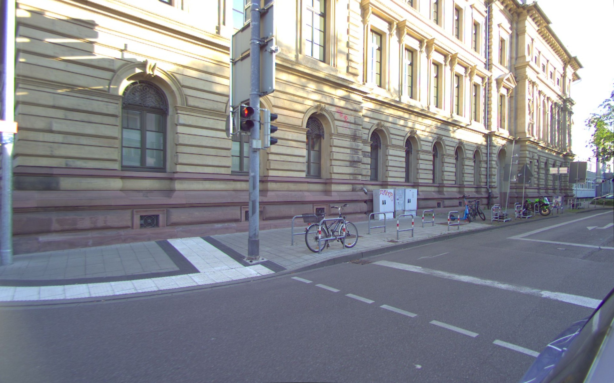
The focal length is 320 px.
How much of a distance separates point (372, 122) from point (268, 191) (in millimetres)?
6916

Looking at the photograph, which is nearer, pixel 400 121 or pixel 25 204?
pixel 25 204

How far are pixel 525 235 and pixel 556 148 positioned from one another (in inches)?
1147

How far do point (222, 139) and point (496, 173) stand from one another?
896 inches

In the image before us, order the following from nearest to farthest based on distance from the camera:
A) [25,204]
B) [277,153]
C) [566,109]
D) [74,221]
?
[25,204]
[74,221]
[277,153]
[566,109]

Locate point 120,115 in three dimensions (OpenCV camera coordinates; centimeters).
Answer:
(-471, -181, 819)

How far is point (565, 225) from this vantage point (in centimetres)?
1424

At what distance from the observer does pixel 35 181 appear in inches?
272

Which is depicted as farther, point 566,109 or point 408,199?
point 566,109

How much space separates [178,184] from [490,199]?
23392 millimetres

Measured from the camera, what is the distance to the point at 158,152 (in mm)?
9234

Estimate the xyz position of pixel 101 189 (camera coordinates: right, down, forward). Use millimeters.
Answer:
(-4905, 27, 7745)

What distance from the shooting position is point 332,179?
42.2 ft

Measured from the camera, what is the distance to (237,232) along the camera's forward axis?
9.69 meters

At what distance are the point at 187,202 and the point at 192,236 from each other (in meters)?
0.91

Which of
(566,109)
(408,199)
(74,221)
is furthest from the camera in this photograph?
(566,109)

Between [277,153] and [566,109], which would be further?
[566,109]

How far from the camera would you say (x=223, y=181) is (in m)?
9.78

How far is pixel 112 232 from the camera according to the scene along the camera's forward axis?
7764 mm

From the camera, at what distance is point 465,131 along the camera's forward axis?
2166 cm

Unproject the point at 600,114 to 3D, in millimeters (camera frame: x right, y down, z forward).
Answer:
(36401, -8700, 38887)

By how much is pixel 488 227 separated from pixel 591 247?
423cm

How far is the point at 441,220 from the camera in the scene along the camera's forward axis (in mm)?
14558
